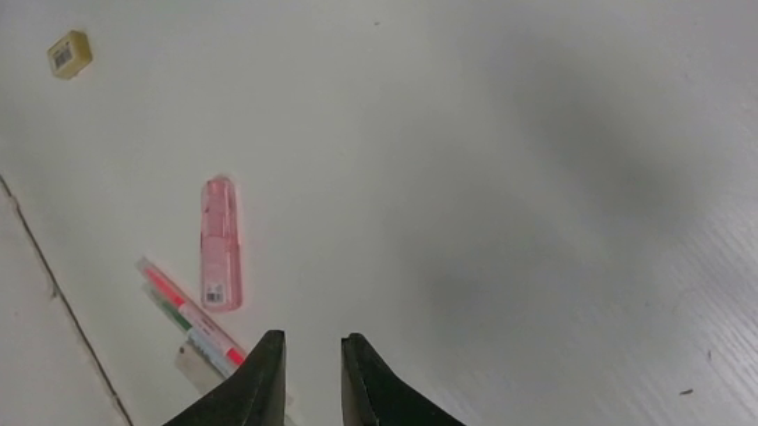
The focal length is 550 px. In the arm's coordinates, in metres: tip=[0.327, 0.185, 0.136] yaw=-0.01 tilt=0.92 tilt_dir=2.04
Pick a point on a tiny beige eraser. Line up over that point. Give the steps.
Tiny beige eraser: at (68, 56)
Going straight down, the gripper lands at: (468, 289)
Error right in the picture ≈ -0.294 m
Error up in the picture ≈ 0.160 m
Picture right, in the arm's axes = (cos(yaw), sin(yaw)) = (cos(-0.01), sin(-0.01)) = (1.000, -0.010)
Picture up, in the arm's axes = (-sin(yaw), cos(yaw)) = (0.010, 1.000)
Move = error right · picture right + error up · picture up = -0.294 · (1.000, -0.010) + 0.160 · (0.010, 1.000) = (-0.292, 0.163) m
Goal = tip + move = (0.327, 0.185) + (-0.292, 0.163) = (0.035, 0.348) m
Length of the move = √((-0.292)² + 0.163²) = 0.334 m
Lined up before the move (within 0.02 m)? 0.334 ≥ 0.02, so no
